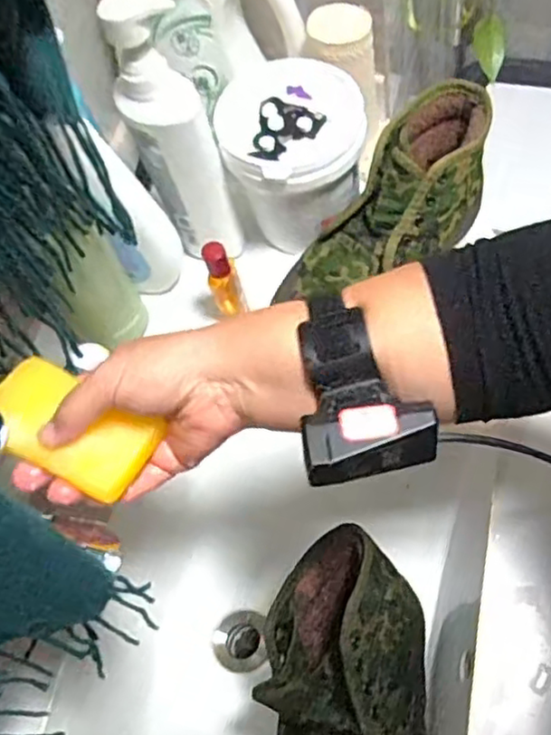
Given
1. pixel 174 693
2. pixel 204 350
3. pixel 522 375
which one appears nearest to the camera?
pixel 522 375

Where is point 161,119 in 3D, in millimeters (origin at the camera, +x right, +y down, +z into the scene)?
(-81, -184, 564)

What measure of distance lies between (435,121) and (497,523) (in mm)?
353

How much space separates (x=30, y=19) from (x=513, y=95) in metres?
1.085

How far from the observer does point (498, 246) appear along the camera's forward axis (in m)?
0.347

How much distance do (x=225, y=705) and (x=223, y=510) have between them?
0.189 m

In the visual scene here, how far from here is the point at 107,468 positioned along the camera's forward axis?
400mm

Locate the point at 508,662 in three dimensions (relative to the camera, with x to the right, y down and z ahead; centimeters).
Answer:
(17.6, 22.5, 46.4)

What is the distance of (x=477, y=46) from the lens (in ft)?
2.495

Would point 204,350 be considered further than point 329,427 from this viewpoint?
Yes

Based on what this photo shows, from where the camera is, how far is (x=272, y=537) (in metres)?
0.706

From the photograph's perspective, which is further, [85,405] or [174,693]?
[174,693]

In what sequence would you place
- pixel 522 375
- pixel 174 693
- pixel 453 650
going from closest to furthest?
pixel 522 375
pixel 453 650
pixel 174 693

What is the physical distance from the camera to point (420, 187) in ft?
1.795

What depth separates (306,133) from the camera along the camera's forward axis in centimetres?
60.3

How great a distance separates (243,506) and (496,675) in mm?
321

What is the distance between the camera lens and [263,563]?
2.288ft

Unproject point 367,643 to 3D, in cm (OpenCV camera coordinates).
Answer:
(7.2, 21.5, 49.0)

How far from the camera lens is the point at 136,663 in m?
0.622

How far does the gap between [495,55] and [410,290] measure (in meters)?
0.526

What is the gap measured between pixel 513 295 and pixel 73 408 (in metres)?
0.245

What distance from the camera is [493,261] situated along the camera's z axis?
13.43 inches

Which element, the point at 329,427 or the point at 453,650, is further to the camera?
the point at 453,650
